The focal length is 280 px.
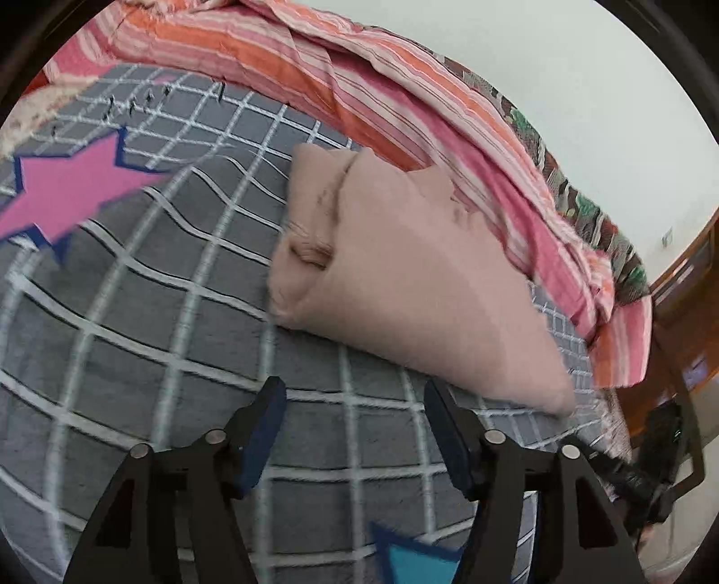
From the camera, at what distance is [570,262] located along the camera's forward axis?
1.451ft

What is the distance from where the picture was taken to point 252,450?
7.2 centimetres

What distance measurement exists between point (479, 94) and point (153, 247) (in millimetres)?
527

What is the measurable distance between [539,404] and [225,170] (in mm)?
353

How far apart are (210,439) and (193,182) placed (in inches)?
6.01

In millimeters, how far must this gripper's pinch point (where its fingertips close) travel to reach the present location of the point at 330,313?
37

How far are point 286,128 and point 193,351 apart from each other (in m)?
0.248

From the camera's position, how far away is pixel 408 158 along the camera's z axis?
1.132ft

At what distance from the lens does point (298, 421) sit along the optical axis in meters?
0.110

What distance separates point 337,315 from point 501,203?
38.2 cm

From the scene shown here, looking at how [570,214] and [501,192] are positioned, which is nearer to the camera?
[501,192]

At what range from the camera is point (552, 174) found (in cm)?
46.3

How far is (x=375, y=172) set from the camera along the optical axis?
24.8cm

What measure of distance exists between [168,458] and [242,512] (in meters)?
0.035

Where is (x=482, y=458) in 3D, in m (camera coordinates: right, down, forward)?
(0.039, 0.045, 0.070)

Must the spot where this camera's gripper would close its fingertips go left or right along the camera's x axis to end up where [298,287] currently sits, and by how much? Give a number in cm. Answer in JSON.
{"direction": "left", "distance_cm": 3.1}

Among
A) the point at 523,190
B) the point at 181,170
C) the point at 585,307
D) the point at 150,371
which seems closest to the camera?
the point at 150,371

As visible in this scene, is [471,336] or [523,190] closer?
[471,336]

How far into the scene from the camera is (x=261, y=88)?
275mm

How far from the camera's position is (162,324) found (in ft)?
0.321

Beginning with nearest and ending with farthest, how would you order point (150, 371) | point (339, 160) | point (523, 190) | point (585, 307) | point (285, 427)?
point (150, 371), point (285, 427), point (339, 160), point (523, 190), point (585, 307)

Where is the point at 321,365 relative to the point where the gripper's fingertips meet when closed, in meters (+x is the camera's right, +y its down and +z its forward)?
(-0.017, -0.009, 0.005)

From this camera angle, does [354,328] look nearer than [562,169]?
Yes

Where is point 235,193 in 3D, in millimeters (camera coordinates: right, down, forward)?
(-86, -85, 172)

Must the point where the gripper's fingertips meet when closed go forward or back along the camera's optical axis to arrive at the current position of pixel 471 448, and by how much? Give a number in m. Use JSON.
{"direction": "back", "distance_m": 0.059}

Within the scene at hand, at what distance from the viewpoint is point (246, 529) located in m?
0.072

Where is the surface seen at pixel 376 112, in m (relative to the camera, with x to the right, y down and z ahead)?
(0.028, -0.269, 0.301)
